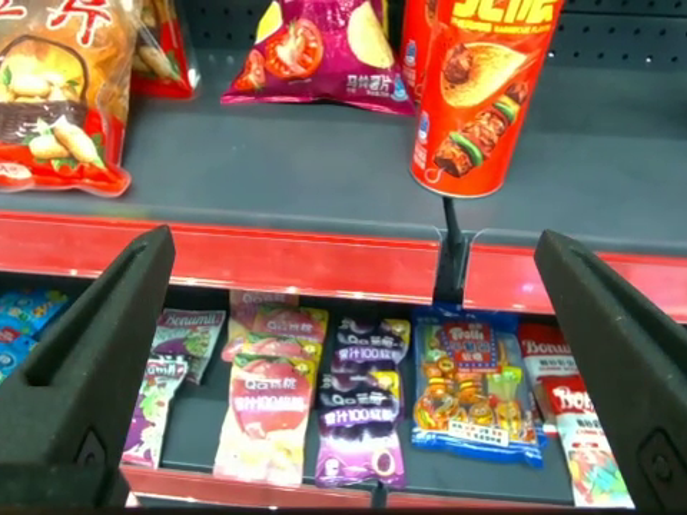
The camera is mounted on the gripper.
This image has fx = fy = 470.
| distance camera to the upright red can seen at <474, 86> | 28 cm |
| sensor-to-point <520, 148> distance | 38 cm |
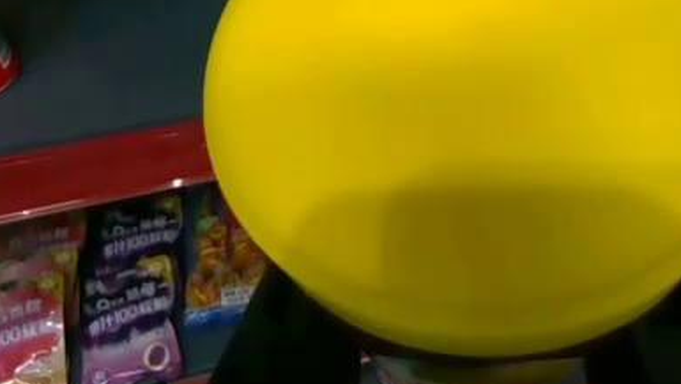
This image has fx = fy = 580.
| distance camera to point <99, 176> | 38 cm |
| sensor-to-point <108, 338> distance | 74 cm |
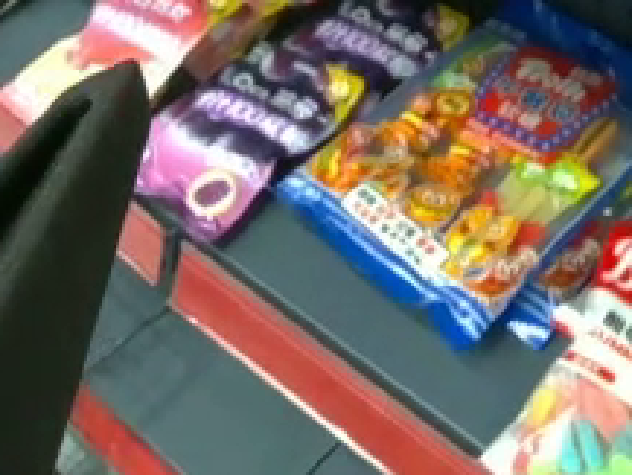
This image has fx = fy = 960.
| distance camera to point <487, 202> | 56 cm |
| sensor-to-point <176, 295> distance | 63 cm |
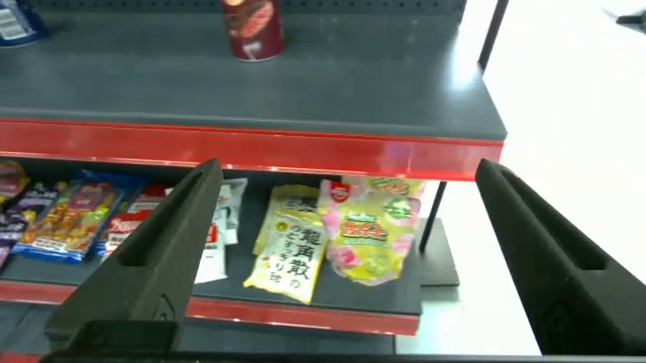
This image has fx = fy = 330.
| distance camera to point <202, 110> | 33 cm |
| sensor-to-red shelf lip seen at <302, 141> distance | 31 cm |
